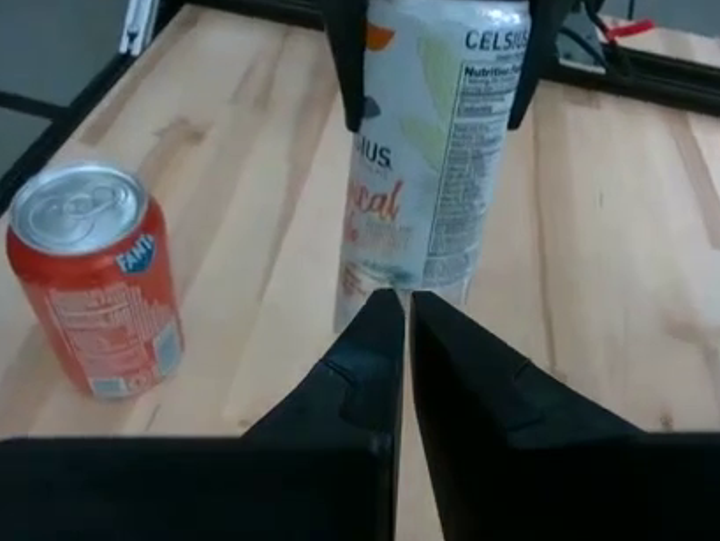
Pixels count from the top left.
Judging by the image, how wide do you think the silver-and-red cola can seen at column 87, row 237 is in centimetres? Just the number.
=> 6.1
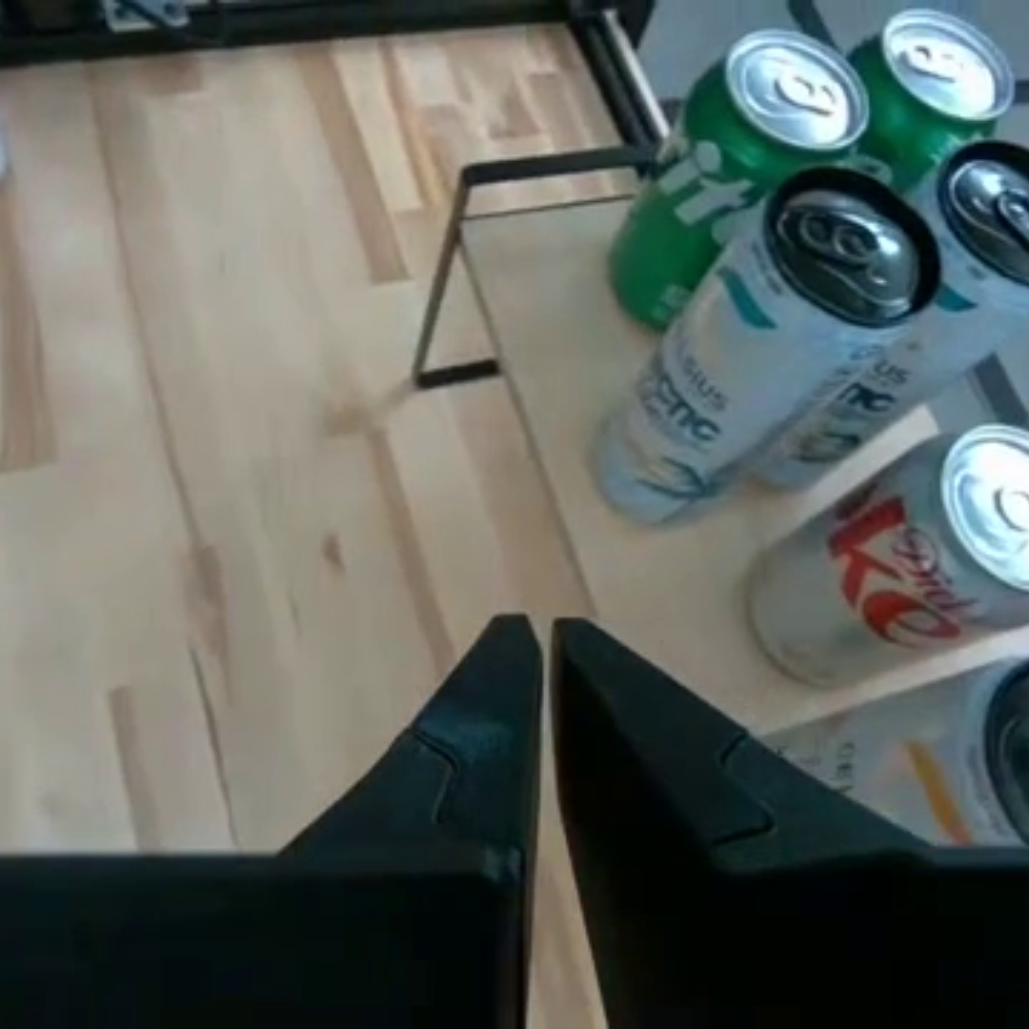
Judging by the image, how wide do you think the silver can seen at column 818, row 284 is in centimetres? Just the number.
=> 5.0
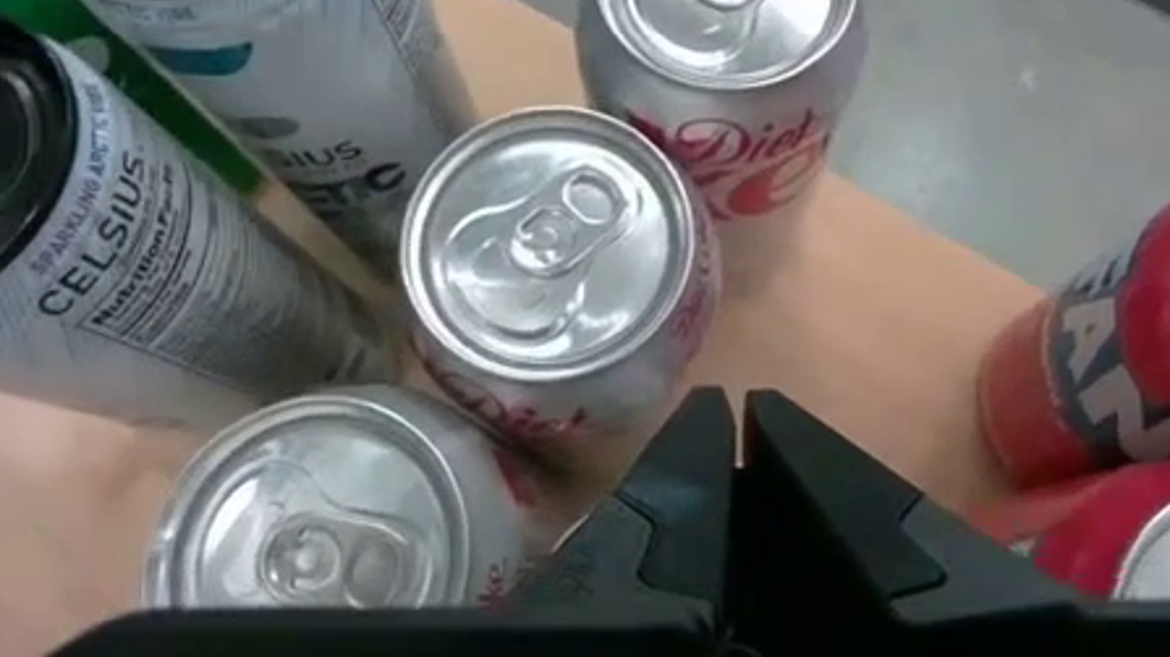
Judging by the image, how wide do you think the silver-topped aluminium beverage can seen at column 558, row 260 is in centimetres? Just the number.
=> 5.6
